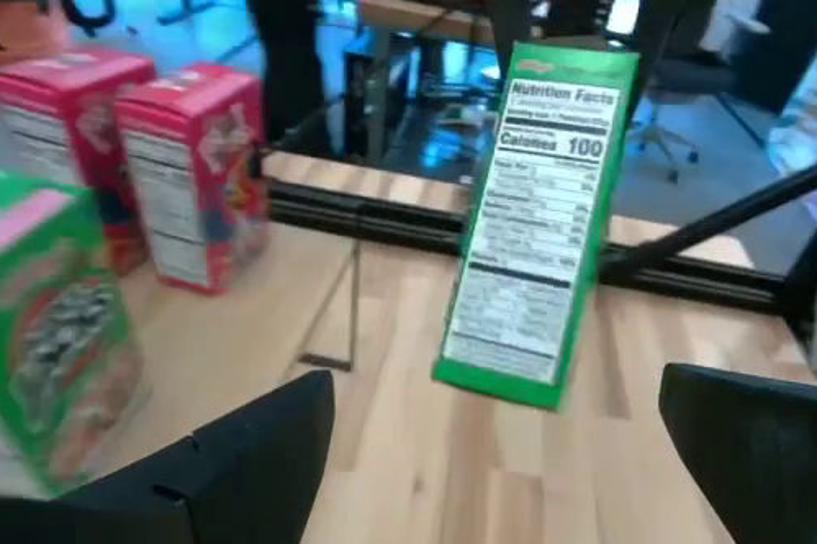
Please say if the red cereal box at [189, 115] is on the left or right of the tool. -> left
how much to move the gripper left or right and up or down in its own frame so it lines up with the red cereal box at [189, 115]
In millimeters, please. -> Move 138 millimeters left and 52 millimeters up.
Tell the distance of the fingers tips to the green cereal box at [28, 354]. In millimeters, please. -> The gap is 178 millimeters.
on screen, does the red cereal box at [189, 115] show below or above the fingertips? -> In the image, the red cereal box at [189, 115] is above the fingertips.
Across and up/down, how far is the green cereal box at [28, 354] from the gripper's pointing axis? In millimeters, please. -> You'd move 160 millimeters left and 27 millimeters down.
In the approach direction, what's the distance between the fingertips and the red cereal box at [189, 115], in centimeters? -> Close to 17.9 centimeters.
